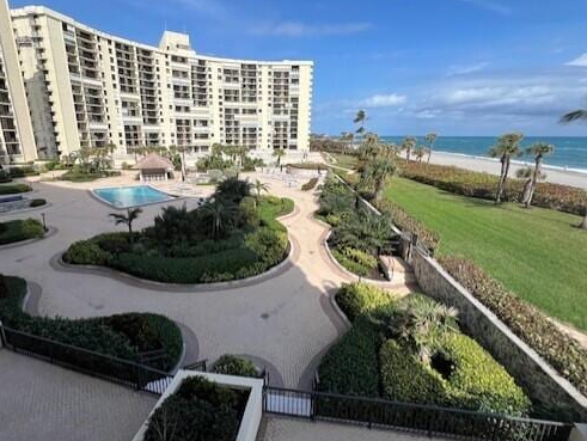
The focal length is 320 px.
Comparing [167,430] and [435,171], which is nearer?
[167,430]

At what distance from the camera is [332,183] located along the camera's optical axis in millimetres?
40245

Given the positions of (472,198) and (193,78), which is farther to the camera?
(193,78)

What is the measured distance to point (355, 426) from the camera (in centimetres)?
811

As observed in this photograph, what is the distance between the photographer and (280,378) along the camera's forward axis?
10.8 meters

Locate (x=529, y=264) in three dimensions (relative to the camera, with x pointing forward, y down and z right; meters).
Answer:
(20.70, 2.64, 13.85)

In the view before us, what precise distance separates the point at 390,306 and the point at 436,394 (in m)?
4.41

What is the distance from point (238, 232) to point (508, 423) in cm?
1716

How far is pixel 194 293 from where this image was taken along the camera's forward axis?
1556 centimetres

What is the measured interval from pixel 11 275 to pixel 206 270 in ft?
34.1

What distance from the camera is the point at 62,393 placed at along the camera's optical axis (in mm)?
7862

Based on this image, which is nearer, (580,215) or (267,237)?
(267,237)

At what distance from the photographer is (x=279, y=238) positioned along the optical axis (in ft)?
70.2

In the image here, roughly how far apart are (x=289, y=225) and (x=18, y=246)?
1972cm

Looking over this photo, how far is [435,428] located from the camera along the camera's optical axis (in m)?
8.19

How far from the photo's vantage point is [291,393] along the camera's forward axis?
356 inches

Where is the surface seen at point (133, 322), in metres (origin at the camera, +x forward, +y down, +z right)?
(11.38, 3.77, -6.00)

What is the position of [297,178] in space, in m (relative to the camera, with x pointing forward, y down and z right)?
(52.41, -6.78, 0.22)

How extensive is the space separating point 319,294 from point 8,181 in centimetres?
4666

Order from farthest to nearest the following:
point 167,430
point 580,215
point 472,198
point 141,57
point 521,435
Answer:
point 141,57, point 472,198, point 580,215, point 521,435, point 167,430

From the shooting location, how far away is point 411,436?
800 cm

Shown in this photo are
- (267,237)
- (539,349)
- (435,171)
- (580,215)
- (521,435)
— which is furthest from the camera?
(435,171)

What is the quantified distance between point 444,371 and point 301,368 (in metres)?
4.71
